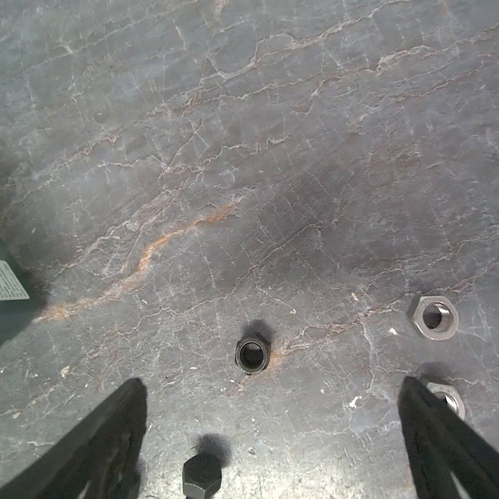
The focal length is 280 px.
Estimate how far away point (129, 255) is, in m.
0.207
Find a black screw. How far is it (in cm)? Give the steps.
Pixel: (201, 477)
Edge pixels: (182, 475), (221, 475)
Size in the image = 221 - 182 = 39 px
Real size ≈ 2.3 cm
Depth = focal length * real size / size in the image = 280 * 2.3 / 39 = 16.5 cm
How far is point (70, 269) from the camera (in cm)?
21.2
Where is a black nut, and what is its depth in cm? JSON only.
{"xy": [252, 354], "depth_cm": 18.2}
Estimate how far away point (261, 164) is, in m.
0.204
